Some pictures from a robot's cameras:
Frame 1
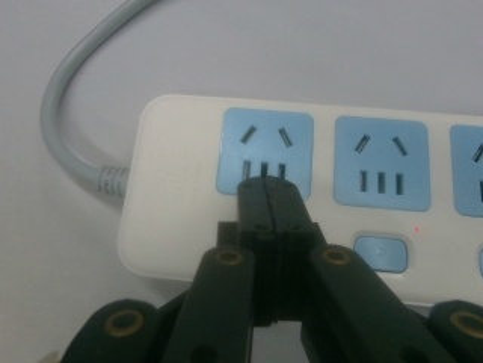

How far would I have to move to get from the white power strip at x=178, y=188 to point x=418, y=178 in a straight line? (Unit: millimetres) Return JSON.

{"estimate_mm": 86}

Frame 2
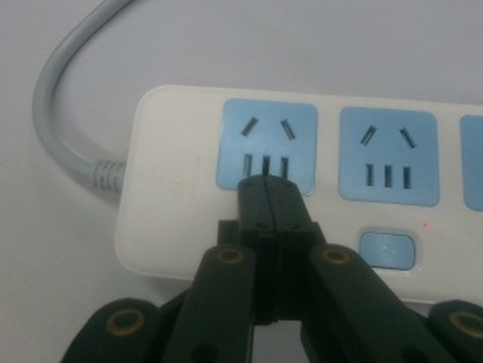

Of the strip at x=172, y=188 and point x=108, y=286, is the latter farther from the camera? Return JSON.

{"estimate": true}

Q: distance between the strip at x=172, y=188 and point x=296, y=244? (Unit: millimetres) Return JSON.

{"estimate_mm": 54}

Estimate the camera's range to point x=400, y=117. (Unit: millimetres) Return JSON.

{"estimate_mm": 118}

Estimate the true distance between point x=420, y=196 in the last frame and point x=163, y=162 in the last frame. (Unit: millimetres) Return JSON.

{"estimate_mm": 89}

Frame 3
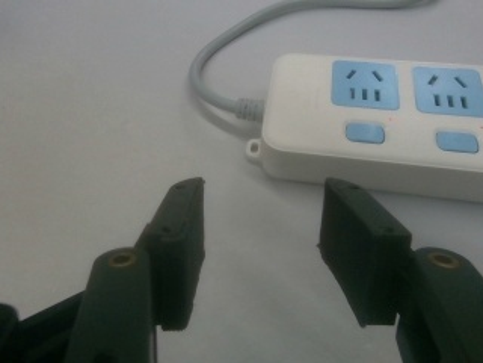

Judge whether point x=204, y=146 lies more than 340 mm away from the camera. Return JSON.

{"estimate": false}

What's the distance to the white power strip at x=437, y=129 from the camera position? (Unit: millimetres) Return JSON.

{"estimate_mm": 159}

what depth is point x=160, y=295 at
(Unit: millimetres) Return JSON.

{"estimate_mm": 73}

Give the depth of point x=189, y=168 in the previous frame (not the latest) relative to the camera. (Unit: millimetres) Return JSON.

{"estimate_mm": 116}

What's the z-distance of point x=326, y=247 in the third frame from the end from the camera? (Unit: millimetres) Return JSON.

{"estimate_mm": 75}

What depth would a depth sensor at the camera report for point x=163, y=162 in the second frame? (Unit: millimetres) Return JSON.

{"estimate_mm": 117}

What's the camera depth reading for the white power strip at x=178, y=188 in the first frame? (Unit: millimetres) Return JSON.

{"estimate_mm": 119}

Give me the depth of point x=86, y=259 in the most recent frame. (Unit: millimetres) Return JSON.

{"estimate_mm": 165}

